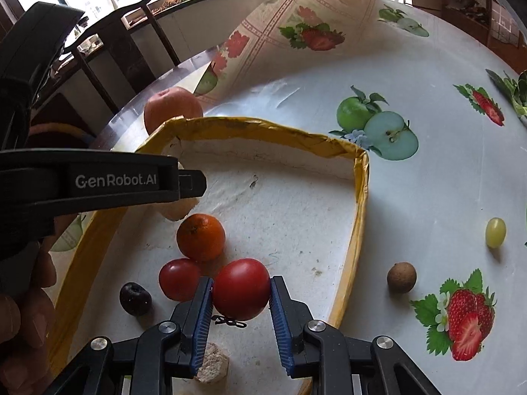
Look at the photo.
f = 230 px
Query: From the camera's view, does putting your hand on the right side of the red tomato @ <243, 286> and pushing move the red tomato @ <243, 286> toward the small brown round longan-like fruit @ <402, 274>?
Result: No.
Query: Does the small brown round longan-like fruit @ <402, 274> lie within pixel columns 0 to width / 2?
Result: No.
